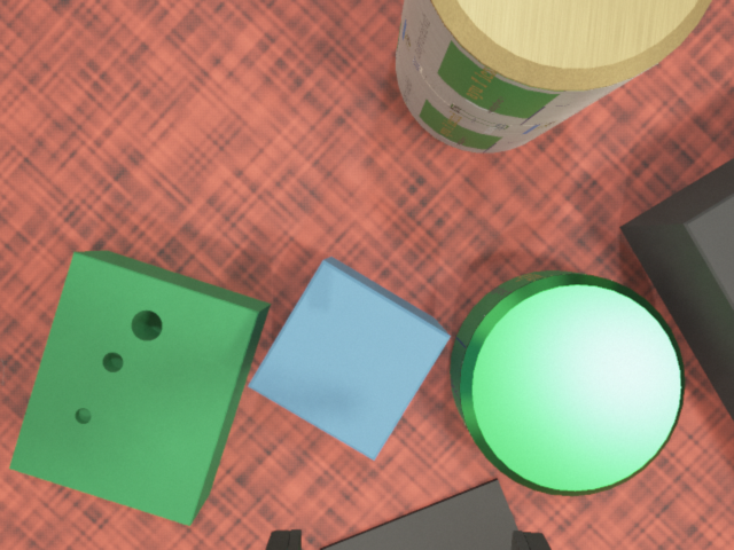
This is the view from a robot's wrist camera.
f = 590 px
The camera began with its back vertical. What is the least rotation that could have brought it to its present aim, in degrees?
about 87 deg

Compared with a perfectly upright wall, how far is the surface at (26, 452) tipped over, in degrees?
about 90 deg

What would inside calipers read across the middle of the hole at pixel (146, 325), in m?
about 0.012 metres

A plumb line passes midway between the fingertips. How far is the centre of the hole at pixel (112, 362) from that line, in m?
about 0.107 metres

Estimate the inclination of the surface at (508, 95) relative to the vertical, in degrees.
about 0 deg

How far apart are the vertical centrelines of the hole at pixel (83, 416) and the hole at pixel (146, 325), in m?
about 0.043 metres

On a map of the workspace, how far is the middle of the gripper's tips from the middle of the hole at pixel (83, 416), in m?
about 0.117 metres

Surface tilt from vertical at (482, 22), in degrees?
about 89 deg

